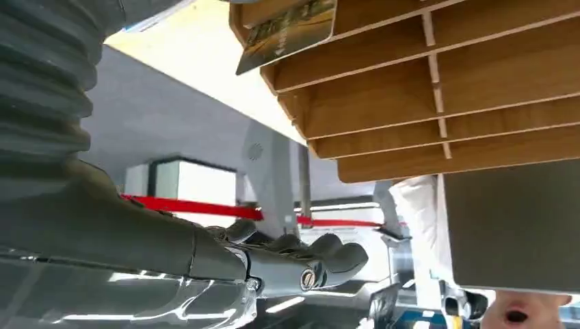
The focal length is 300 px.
- Assess if the point at (x=277, y=14) is at a larger distance from the camera than the point at (x=322, y=22). (Y/N)
- Y
- Assess if the point at (x=461, y=282) is at a larger distance from the camera than the point at (x=375, y=241). (Y/N)
- N
- Assess if the point at (x=385, y=166) is at a larger distance from the camera than the point at (x=283, y=94). (Y/N)
- Y
- What is the distance between the camera and the point at (x=275, y=86)?
- About 21 centimetres.
- What's the distance between the point at (x=277, y=14) and the point at (x=283, y=94)?
- That's roughly 6 centimetres.
- Work out how far the point at (x=275, y=86) is from the point at (x=385, y=166).
- That's roughly 12 centimetres.
- From the point at (x=461, y=282), how far is the point at (x=375, y=241)?
- They're about 665 centimetres apart.
